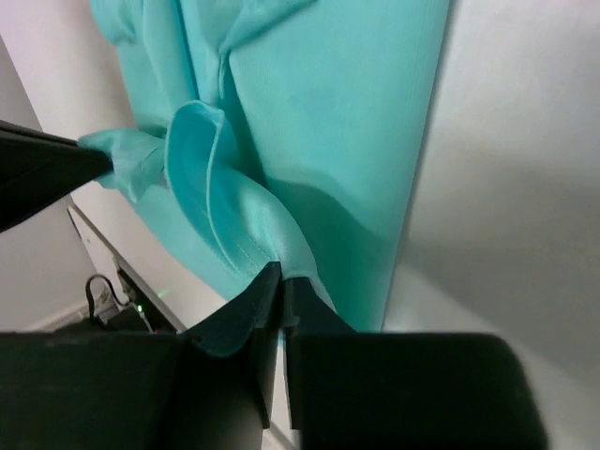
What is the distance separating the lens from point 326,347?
3.4 centimetres

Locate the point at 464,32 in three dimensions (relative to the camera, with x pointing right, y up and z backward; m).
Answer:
(0.049, 0.059, -0.108)

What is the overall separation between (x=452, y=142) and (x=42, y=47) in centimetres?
46.4

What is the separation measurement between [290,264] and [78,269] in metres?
0.886

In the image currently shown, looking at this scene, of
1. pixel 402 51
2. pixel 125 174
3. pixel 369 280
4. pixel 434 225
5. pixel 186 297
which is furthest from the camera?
pixel 186 297

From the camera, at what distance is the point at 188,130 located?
0.200 metres

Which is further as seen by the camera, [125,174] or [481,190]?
[125,174]

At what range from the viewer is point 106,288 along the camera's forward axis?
0.779 metres

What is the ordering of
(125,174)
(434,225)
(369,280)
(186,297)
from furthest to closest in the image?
(186,297) → (125,174) → (369,280) → (434,225)

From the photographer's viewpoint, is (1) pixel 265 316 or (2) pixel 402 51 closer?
(1) pixel 265 316

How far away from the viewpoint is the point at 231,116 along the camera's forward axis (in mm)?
203

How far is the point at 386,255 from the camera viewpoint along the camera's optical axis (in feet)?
0.561

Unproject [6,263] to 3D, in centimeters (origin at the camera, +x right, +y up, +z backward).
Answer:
(-59.1, -6.7, -72.9)

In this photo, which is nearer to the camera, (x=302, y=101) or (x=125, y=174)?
(x=302, y=101)

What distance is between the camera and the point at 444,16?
107 millimetres

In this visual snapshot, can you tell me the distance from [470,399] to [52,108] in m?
0.605

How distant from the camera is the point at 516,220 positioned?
123 millimetres

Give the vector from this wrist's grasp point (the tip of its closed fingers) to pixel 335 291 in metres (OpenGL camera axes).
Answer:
(0.026, -0.018, -0.061)

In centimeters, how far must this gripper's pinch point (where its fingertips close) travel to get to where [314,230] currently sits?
5.3

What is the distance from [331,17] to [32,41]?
446 mm

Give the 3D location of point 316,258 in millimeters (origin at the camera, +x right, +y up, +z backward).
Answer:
(9, -16, -209)

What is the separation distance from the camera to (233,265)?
18.9cm

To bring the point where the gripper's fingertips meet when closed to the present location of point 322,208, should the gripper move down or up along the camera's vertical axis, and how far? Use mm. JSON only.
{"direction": "up", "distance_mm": 28}

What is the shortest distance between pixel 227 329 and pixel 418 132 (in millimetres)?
97

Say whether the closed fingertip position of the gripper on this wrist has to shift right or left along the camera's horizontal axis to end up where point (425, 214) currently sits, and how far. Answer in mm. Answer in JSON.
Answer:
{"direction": "right", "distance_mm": 57}

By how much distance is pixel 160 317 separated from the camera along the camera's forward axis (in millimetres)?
605

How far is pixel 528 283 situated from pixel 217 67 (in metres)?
0.170
